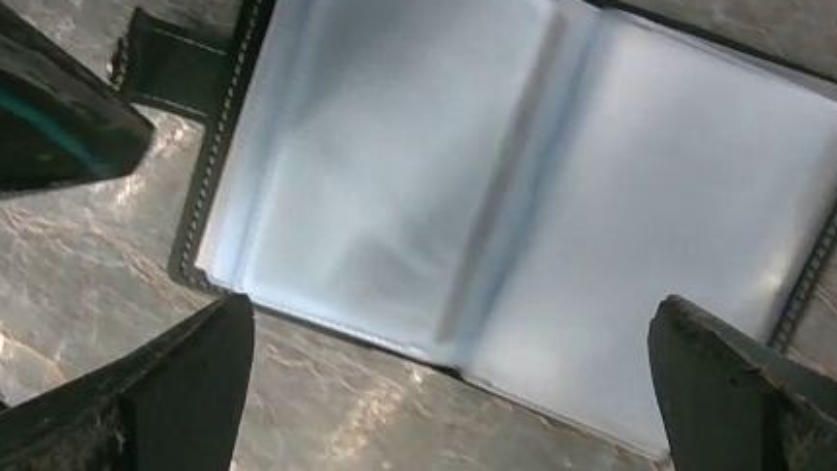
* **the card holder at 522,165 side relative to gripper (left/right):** Right.
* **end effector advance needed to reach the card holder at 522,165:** 1.8 in.
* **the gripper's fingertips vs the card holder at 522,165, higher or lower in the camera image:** Lower.
